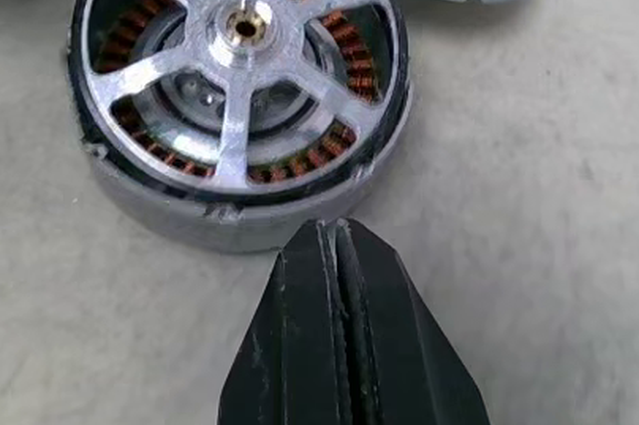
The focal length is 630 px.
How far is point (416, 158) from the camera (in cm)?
16.8
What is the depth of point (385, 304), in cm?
7.5
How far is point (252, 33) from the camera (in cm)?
14.4
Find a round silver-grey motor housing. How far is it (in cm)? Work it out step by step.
Pixel: (241, 86)
Edges: (76, 110), (405, 31)
Size in the image = √((405 − 76)² + (110 − 31)²) = 338 px
Physical size ≈ 7.8 cm
Distance from the camera = focal length × physical size / size in the image = 630 × 7.8 / 338 = 14.5 cm
